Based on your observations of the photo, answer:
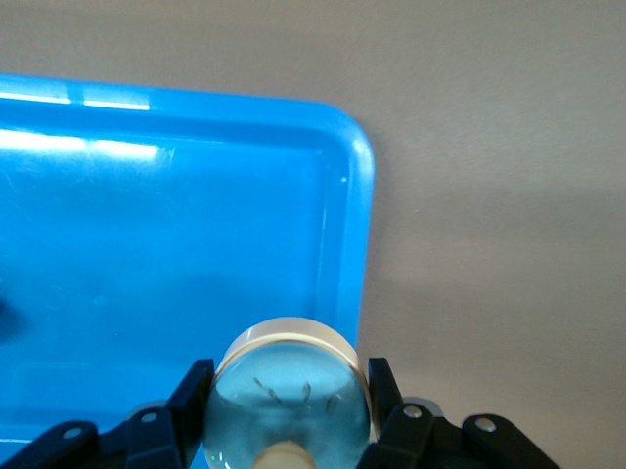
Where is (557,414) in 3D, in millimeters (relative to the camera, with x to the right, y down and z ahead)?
(177, 131, 275)

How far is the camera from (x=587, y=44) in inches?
8.98

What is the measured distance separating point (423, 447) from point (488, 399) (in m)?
0.214

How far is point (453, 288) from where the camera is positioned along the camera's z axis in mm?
254

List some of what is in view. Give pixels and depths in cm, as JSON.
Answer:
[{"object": "light blue bell", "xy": [284, 409], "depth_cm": 11.8}]

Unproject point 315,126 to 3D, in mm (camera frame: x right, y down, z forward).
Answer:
(0, -58, 199)

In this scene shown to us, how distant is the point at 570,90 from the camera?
0.764 ft

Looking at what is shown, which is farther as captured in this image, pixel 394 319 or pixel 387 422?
pixel 394 319

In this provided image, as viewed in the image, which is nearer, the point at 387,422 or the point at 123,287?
the point at 387,422

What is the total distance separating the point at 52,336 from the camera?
0.252 metres

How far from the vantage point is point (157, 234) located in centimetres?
23.9

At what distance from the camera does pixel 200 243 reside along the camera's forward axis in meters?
0.241

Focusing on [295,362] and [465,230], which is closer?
[295,362]

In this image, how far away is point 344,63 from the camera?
22.6 cm

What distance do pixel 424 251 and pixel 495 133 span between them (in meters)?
0.086

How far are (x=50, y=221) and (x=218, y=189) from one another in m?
0.110

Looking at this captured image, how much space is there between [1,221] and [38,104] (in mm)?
90

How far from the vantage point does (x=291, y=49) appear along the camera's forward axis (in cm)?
22.4
